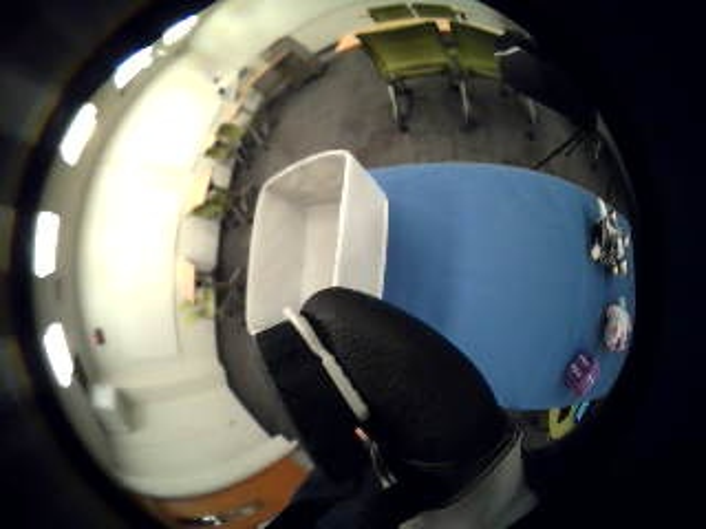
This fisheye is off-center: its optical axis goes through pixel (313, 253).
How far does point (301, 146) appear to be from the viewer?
1695mm

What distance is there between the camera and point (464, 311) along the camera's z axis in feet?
0.753

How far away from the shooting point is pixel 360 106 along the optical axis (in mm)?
1275

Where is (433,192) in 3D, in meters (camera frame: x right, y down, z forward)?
(0.242, -0.123, 0.290)

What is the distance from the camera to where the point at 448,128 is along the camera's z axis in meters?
0.794

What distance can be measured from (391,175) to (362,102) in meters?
1.601

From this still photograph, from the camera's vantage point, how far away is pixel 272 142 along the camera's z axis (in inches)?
82.32

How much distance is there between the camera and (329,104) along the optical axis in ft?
5.034

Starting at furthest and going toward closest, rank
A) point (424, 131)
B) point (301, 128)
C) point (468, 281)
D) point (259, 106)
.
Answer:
point (259, 106), point (301, 128), point (424, 131), point (468, 281)

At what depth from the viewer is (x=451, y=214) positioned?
265 millimetres

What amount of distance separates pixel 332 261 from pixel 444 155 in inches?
44.33

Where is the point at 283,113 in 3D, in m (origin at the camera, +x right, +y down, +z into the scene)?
(-0.460, -2.130, 2.105)

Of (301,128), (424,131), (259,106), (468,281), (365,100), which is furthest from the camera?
(259,106)

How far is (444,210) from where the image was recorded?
27.4 cm

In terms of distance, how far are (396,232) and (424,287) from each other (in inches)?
4.93

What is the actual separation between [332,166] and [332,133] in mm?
1561

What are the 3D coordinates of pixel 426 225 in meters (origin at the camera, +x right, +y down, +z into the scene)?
(0.221, -0.054, 0.294)

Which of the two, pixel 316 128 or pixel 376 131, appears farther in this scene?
pixel 316 128

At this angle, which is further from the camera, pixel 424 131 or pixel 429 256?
pixel 424 131

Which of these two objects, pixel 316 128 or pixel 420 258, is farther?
pixel 316 128

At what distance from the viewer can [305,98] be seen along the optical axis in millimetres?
1848

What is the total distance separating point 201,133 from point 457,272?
3632 mm

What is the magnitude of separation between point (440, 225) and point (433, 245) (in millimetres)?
41
